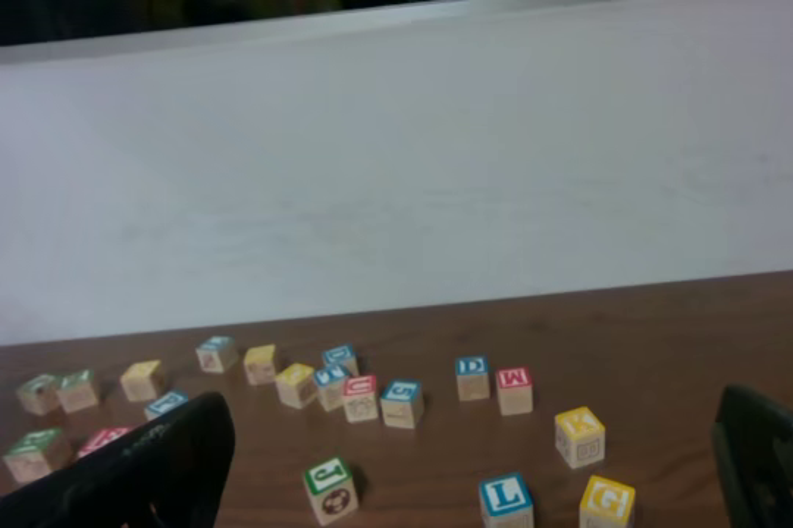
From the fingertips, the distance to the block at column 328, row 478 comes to 12 in.
